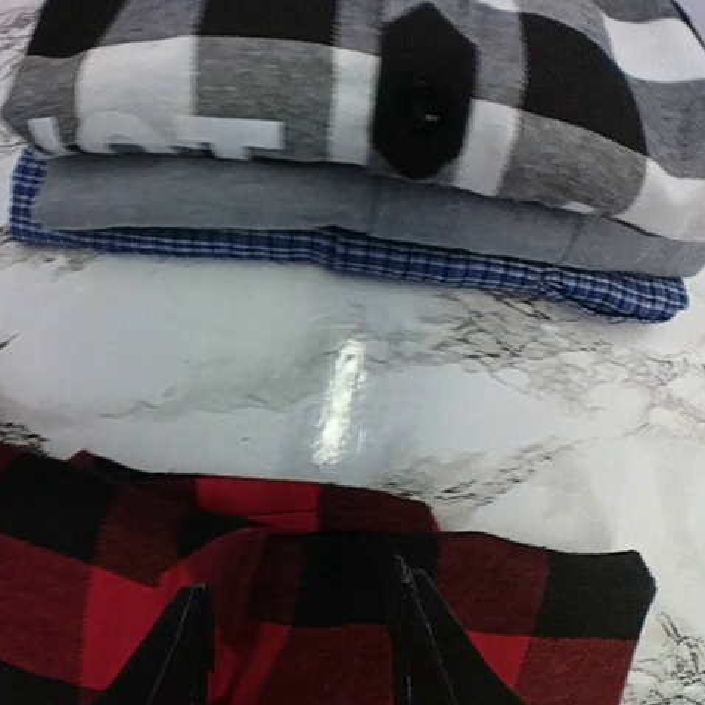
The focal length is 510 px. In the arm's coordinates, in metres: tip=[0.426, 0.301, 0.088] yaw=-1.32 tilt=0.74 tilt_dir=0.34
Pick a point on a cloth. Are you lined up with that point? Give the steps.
Cloth: at (21, 568)
Going straight down, the gripper lands at: (297, 578)
Error right in the image ≈ -0.077 m
Error up in the image ≈ -0.001 m
Image right, in the arm's axes = (cos(yaw), sin(yaw)) = (cos(-1.32), sin(-1.32)) = (0.248, -0.969)
Image up, in the arm's axes = (-sin(yaw), cos(yaw)) = (0.969, 0.248)
Move = error right × image right + error up × image up = -0.077 × (0.248, -0.969) + (-0.001) × (0.969, 0.248) = (-0.020, 0.074) m
Target = tip + move = (0.426, 0.301) + (-0.020, 0.074) = (0.406, 0.375) m
Length of the move = √((-0.020)² + 0.074²) = 0.077 m
Lined up (within 0.02 m)? 0.077 ≥ 0.02, so no
